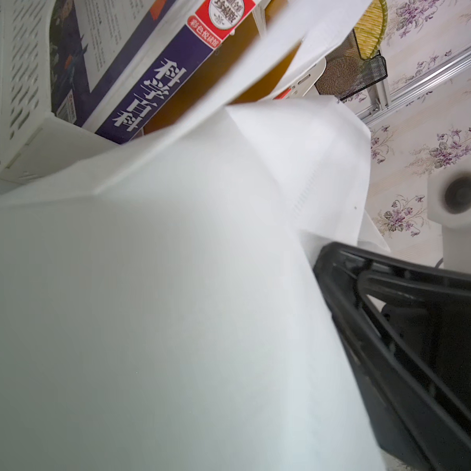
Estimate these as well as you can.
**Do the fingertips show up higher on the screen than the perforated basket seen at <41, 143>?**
no

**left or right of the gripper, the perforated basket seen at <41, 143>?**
left

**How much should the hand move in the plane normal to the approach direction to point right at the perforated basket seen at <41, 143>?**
left 18.6 cm and up 5.3 cm

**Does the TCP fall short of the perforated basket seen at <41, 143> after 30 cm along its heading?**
no

